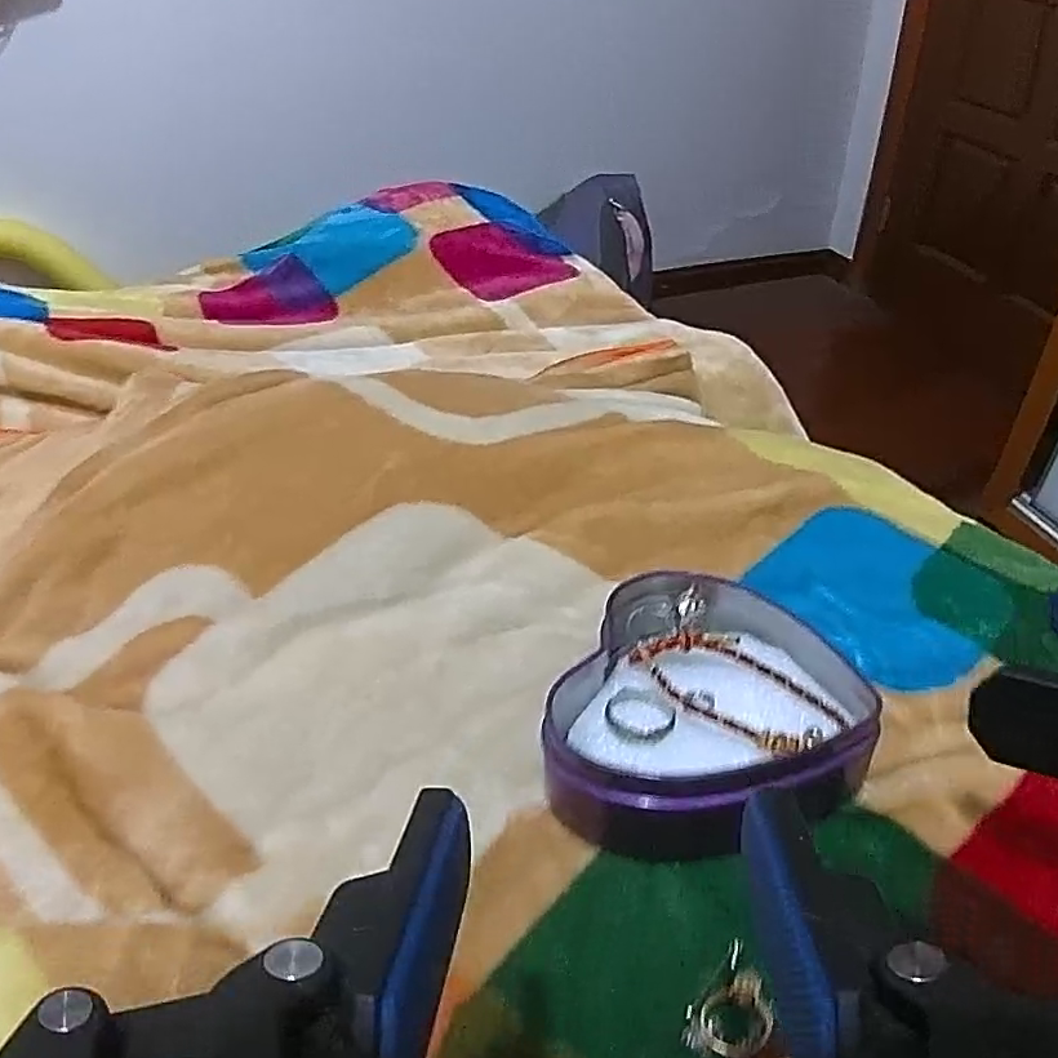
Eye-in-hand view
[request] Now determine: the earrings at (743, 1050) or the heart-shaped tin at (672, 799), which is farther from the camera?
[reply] The heart-shaped tin.
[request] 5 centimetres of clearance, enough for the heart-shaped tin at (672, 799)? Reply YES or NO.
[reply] NO.
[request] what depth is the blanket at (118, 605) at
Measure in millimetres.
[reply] 271 millimetres.
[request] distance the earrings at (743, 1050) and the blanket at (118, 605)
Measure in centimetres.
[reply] 27 centimetres.
